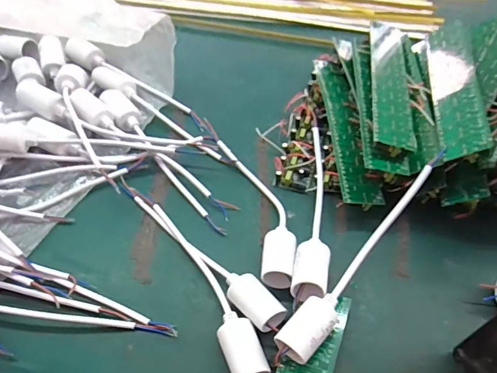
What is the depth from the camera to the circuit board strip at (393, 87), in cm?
39.9
